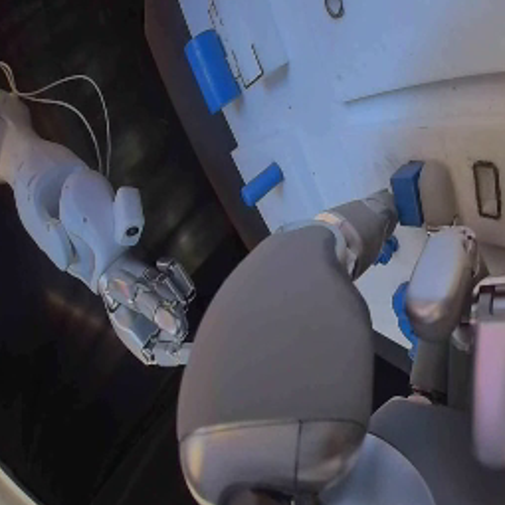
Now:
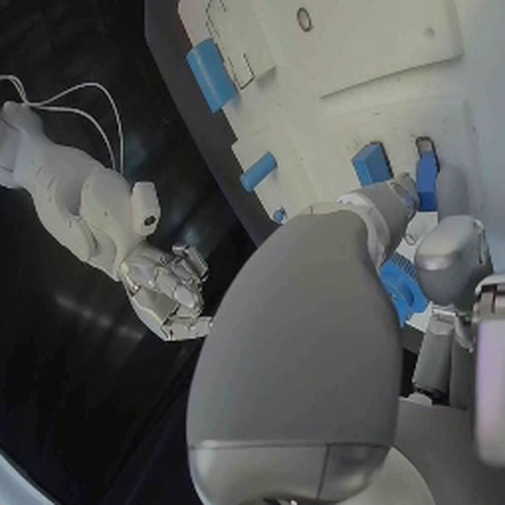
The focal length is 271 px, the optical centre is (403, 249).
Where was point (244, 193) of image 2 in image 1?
[245, 207]
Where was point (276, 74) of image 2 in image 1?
[289, 71]
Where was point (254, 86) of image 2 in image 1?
[261, 84]
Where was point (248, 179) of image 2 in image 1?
[250, 192]
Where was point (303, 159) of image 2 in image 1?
[316, 174]
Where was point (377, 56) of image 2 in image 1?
[434, 55]
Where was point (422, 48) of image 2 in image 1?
[500, 51]
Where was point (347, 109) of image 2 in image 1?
[380, 119]
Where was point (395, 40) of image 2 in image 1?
[462, 37]
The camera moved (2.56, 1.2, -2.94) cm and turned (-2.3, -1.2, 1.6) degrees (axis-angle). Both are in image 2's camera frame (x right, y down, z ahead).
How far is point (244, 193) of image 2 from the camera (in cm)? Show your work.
Same point in image 1: (245, 207)
Lens distortion: too large to triangulate
Estimated depth ≈ 44.4 cm
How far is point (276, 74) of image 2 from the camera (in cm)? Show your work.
Same point in image 1: (289, 71)
Lens distortion: too large to triangulate
Estimated depth ≈ 18.9 cm
